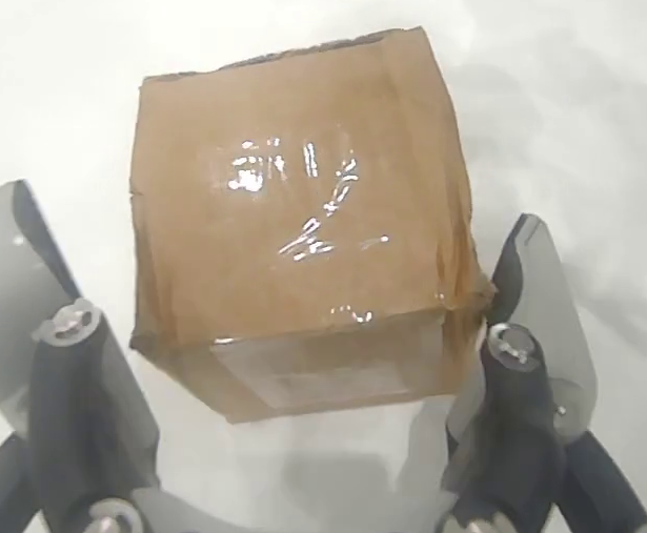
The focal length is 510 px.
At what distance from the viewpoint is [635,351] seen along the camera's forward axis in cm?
16.7

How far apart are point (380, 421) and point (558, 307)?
8.2 centimetres

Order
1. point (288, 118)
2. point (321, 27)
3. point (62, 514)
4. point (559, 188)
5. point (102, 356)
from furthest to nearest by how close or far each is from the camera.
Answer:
1. point (321, 27)
2. point (559, 188)
3. point (288, 118)
4. point (102, 356)
5. point (62, 514)

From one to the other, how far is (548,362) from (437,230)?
0.03 meters

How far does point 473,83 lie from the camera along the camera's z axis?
0.733ft

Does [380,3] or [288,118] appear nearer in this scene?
[288,118]

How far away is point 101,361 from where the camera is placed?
88mm

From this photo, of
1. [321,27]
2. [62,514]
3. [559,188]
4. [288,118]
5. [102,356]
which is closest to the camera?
[62,514]

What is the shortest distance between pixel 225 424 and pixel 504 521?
123 millimetres

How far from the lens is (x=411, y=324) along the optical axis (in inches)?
4.14

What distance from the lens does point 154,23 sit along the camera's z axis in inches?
10.80

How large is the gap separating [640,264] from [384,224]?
123 millimetres

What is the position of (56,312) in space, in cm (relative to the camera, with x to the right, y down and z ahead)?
(-5.0, 0.9, 9.3)

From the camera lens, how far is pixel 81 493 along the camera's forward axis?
0.227 feet

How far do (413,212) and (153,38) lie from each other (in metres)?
0.23

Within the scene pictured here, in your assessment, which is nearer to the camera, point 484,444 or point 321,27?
point 484,444

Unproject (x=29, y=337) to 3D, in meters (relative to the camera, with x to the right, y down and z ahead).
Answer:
(-0.053, 0.013, 0.089)

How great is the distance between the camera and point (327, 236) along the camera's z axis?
10.5cm

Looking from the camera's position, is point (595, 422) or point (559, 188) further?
point (559, 188)

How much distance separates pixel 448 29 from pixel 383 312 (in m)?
0.19

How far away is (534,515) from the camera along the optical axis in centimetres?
7.2

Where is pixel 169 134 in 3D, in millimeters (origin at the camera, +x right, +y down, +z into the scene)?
(-37, -31, 116)

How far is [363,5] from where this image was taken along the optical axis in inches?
10.10
